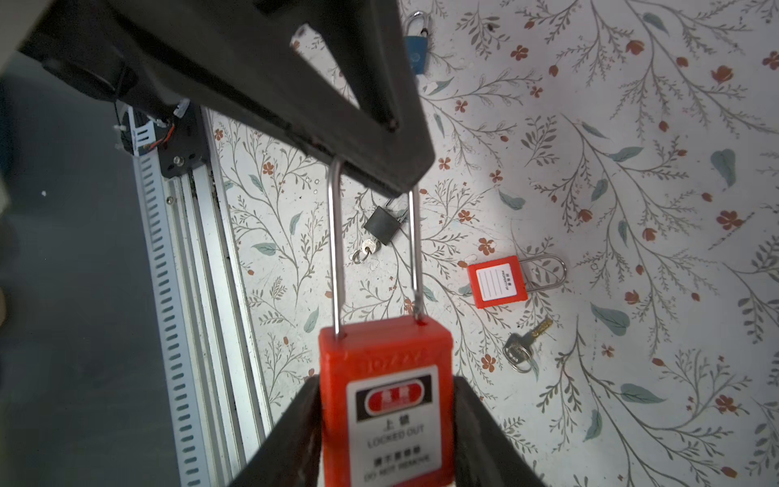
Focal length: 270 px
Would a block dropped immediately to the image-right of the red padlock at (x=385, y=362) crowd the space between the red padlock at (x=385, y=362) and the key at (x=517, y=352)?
yes
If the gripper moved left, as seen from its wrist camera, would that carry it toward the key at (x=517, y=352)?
no
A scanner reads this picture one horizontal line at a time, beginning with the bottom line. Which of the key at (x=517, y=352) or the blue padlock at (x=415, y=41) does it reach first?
the key
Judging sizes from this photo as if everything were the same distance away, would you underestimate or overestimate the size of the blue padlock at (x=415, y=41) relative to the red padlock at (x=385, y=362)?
underestimate
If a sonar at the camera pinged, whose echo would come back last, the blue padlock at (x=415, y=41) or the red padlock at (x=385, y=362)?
the blue padlock
